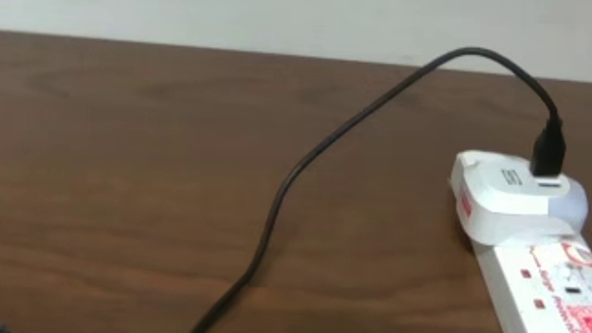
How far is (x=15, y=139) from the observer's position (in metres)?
0.445

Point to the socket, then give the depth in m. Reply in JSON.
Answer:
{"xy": [552, 313], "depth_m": 0.301}

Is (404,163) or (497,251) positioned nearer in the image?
(497,251)

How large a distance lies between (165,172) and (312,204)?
10.8 centimetres

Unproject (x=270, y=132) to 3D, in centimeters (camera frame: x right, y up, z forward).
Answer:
(-2.1, 2.8, 48.2)

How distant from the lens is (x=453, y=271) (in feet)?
1.186

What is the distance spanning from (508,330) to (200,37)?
0.430 meters

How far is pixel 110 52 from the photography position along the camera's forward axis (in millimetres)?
590

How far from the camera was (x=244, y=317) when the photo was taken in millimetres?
318

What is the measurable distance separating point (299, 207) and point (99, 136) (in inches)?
6.76

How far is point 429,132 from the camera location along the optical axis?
0.504 meters

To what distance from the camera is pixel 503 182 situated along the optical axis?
341mm

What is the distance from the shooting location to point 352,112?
52.5 cm

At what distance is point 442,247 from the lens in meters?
0.379

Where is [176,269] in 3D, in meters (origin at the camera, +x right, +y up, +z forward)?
(-0.068, -0.059, 0.344)

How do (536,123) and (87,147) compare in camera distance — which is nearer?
(87,147)

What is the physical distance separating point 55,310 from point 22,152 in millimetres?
163

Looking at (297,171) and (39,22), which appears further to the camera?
(39,22)
